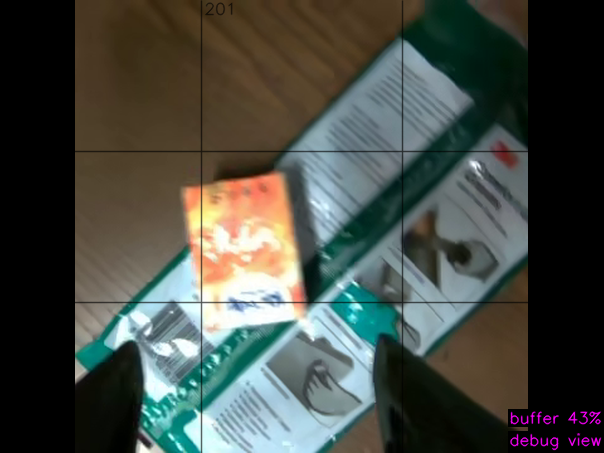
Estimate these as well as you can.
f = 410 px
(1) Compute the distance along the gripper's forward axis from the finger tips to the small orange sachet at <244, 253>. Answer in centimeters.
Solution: 11.1 centimeters
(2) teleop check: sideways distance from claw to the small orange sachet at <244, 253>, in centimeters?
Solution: left 0.4 centimeters
